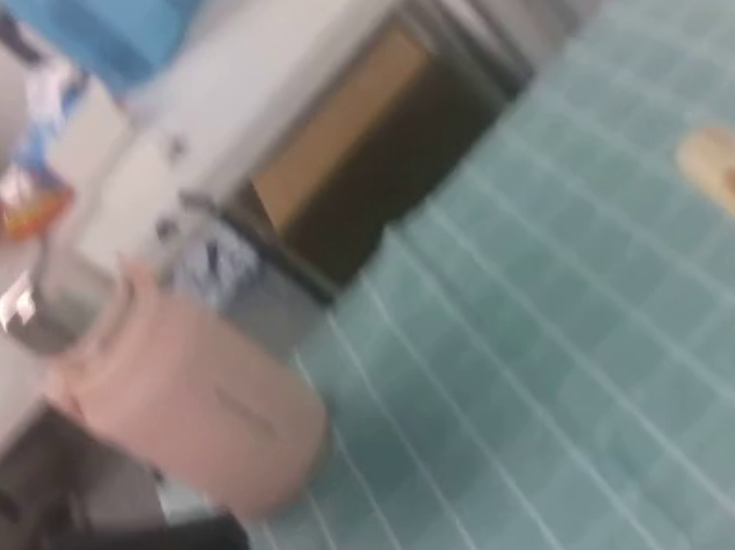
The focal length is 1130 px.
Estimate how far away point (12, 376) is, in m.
1.22
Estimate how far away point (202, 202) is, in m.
1.22
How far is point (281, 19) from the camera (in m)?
1.33
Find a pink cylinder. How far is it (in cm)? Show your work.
Pixel: (189, 397)
Opposite edges: (90, 330), (307, 476)
Apparent span = √((307 − 90)² + (476 − 330)²) = 262 px
Actual span ≈ 18.2 cm
Depth = focal length × actual span / apparent span = 1130 × 18.2 / 262 = 78.5 cm
